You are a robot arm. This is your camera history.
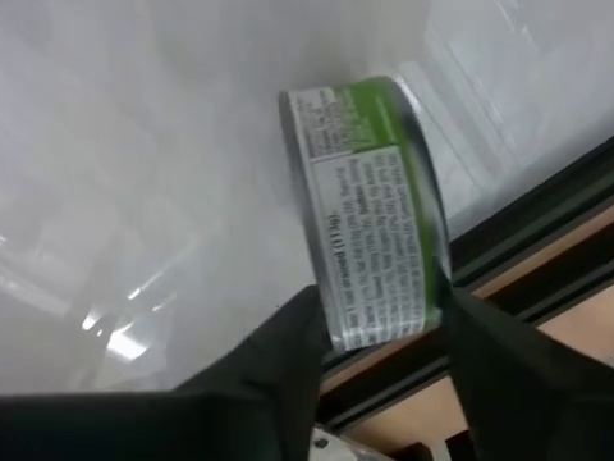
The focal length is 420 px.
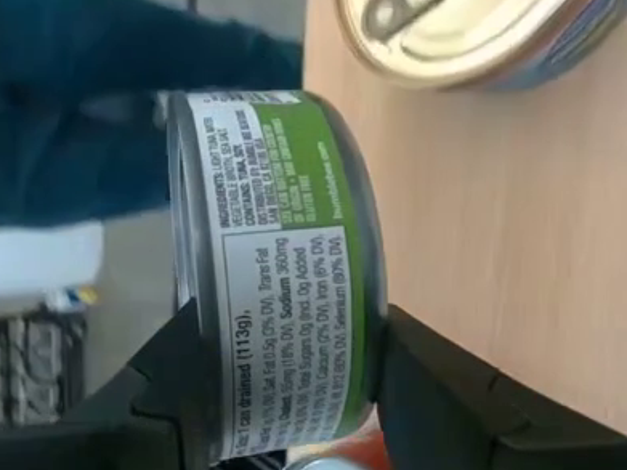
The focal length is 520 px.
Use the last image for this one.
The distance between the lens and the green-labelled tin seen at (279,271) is 8.6 centimeters.
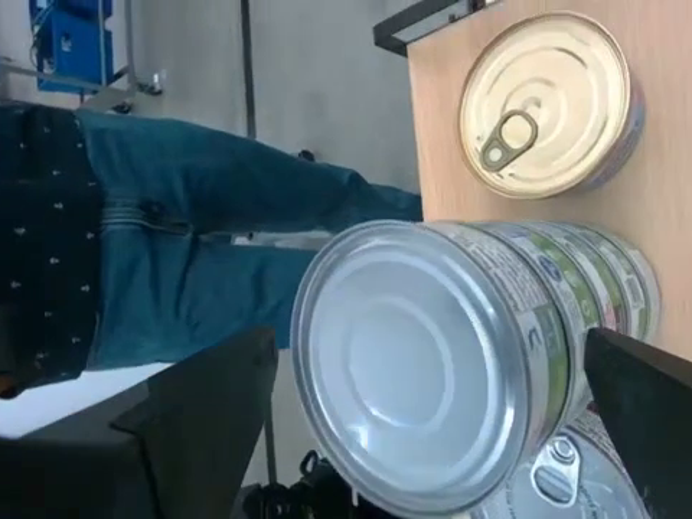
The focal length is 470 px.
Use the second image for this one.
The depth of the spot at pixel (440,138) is 21.0 centimeters.
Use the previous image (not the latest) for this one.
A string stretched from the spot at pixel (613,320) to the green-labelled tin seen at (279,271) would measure 13.1 centimeters.
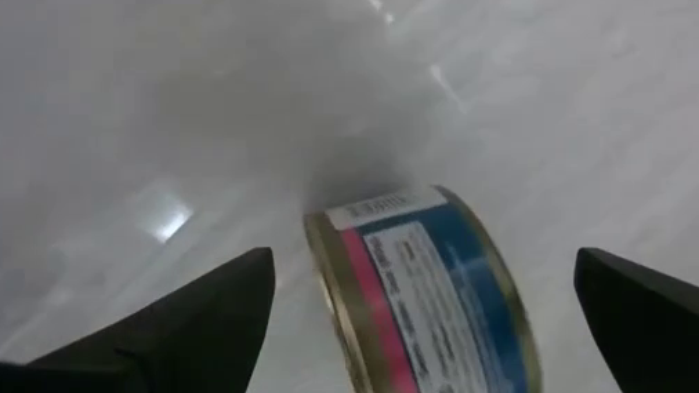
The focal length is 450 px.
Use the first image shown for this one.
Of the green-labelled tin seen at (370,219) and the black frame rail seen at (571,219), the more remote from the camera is the black frame rail.
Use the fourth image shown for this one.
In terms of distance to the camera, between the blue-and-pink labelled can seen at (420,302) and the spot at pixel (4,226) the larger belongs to the spot at pixel (4,226).
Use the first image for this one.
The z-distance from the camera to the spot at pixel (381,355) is 25.2 centimeters.
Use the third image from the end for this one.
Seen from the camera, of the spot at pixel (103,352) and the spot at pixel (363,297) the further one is the spot at pixel (103,352).
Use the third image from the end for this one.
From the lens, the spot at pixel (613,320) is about 17.1 centimeters away.
